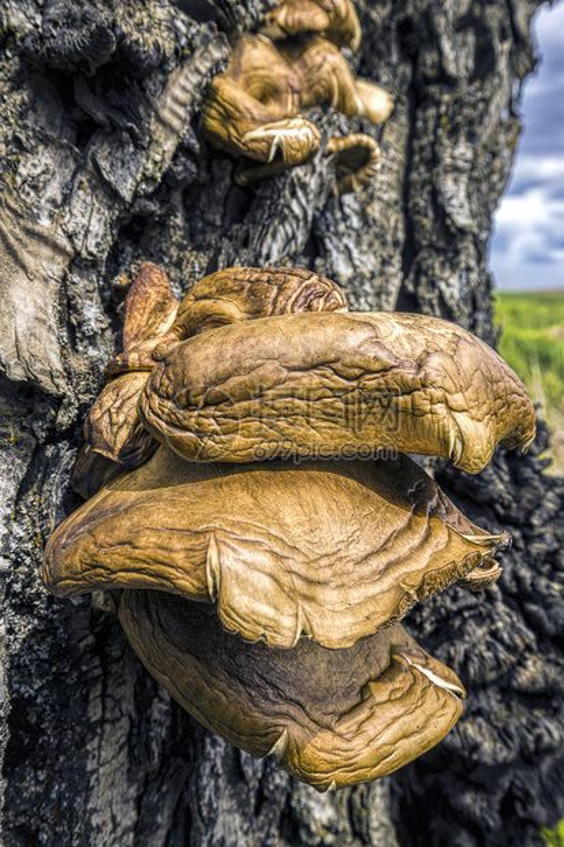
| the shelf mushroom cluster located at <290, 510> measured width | 5.3 in. |
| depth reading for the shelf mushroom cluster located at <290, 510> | 6.5 in. |
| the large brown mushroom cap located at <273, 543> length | 4.8 in. |
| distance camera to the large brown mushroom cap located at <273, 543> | 6.1 in. |
